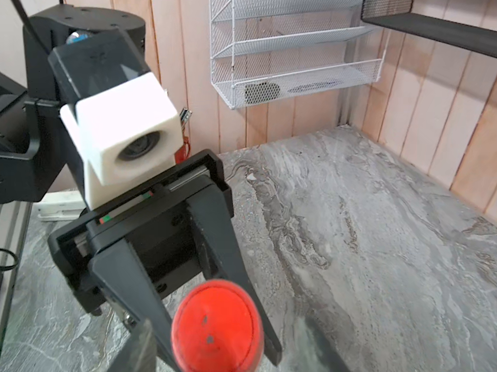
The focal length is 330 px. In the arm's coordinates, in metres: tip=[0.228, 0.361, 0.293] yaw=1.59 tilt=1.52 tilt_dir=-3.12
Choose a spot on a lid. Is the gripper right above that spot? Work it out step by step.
Lid: pixel (217, 333)
Going straight down, the gripper lands: below the picture
Offset right in the picture ≈ -0.006 m
Offset up in the picture ≈ 0.014 m
Picture right, in the arm's axes = (cos(yaw), sin(yaw)) = (cos(1.59), sin(1.59)) = (-0.019, 1.000)
Picture up, in the arm's axes = (-sin(yaw), cos(yaw)) = (-1.000, -0.019)
Move = offset right * picture right + offset up * picture up = -0.006 * (-0.019, 1.000) + 0.014 * (-1.000, -0.019) = (-0.014, -0.006) m
New position = tip + move = (0.228, 0.361) + (-0.014, -0.006) = (0.214, 0.355) m
Length of the move = sqrt((-0.014)^2 + (-0.006)^2) = 0.015 m
Lined up (within 0.02 m)? 0.015 < 0.02, so yes
